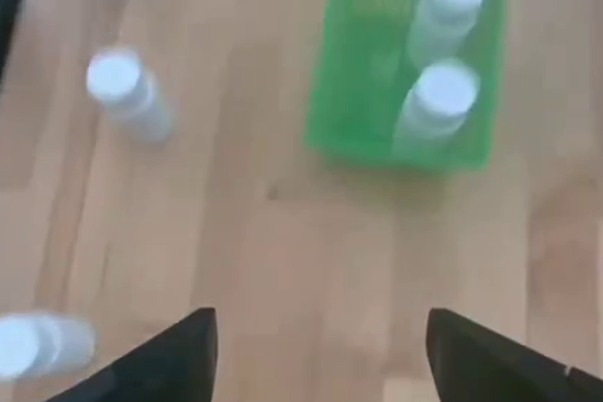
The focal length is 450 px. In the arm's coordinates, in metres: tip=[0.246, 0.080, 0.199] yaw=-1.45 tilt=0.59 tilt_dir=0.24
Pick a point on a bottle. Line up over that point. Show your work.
Bottle: pixel (121, 84)
Spot straight below the gripper: (316, 344)
Error right in the picture ≈ -0.123 m
Error up in the picture ≈ 0.160 m
Picture right, in the arm's axes = (cos(yaw), sin(yaw)) = (cos(-1.45), sin(-1.45)) = (0.121, -0.993)
Picture up, in the arm's axes = (-sin(yaw), cos(yaw)) = (0.993, 0.121)
Move = error right * picture right + error up * picture up = -0.123 * (0.121, -0.993) + 0.160 * (0.993, 0.121) = (0.144, 0.141) m
Target = tip + move = (0.246, 0.080) + (0.144, 0.141) = (0.390, 0.221) m
Length of the move = sqrt(0.144^2 + 0.141^2) = 0.202 m
Lined up before the move (within 0.02 m)? 0.202 >= 0.02, so no
